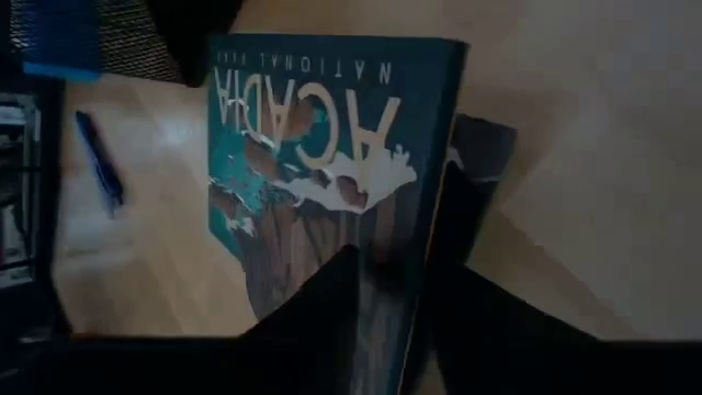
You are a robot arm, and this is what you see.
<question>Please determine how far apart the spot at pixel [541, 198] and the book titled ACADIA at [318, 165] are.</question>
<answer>About 3.1 inches, straight-line.</answer>
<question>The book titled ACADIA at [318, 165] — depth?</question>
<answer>Its depth is about 4.5 inches.</answer>
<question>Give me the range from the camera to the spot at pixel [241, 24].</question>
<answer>Maybe 8.6 inches.</answer>
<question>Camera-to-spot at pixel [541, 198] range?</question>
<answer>It's roughly 4.9 inches from the lens.</answer>
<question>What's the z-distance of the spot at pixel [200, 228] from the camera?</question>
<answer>The camera is 10.5 inches from the spot at pixel [200, 228].</answer>
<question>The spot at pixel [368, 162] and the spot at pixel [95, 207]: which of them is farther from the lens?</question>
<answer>I think the spot at pixel [95, 207].</answer>
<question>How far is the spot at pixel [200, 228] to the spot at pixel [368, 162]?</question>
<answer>Looks like 8.2 inches.</answer>
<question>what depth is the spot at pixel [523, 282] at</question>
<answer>That's 5.2 inches.</answer>
